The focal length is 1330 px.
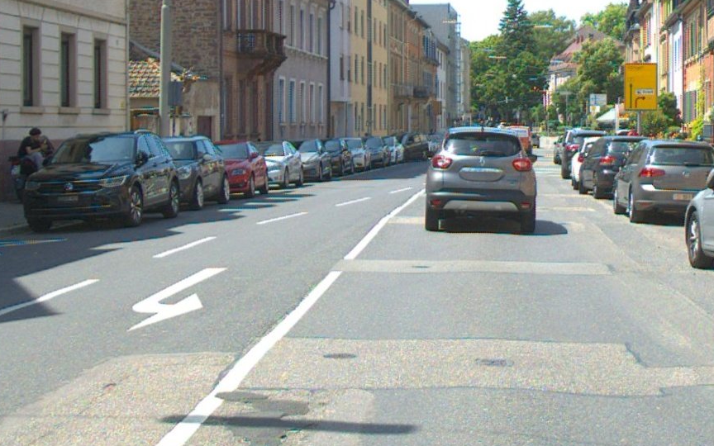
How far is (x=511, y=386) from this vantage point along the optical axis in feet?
25.8

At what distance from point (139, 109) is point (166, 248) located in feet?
78.2

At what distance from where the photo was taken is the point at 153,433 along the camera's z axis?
676cm

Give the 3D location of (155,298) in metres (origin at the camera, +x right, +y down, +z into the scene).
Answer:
(-1.83, 0.65, 12.54)

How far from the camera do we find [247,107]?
53.0 m

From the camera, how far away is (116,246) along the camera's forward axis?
1930cm

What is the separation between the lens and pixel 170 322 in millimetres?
10835

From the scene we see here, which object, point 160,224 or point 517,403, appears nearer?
point 517,403

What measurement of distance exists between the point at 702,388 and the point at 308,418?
2444 mm

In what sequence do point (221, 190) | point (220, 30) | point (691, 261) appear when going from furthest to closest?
point (220, 30) → point (221, 190) → point (691, 261)

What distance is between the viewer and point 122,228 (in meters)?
22.9

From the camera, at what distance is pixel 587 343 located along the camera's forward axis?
9.56 meters

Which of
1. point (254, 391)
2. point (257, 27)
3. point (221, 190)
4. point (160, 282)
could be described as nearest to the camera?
point (254, 391)

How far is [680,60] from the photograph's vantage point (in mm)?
71924

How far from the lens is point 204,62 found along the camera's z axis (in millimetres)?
48495

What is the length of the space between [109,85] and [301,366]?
29.4 meters

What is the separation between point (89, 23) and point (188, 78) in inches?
379

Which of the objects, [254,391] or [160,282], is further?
[160,282]

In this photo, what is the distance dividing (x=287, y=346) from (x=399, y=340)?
2.64 ft

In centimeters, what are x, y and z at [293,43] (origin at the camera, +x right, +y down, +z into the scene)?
(-294, -795, 6217)

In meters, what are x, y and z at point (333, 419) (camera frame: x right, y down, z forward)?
(-0.12, 0.98, 7.09)

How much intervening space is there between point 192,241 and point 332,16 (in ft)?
174

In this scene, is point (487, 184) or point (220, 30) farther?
point (220, 30)
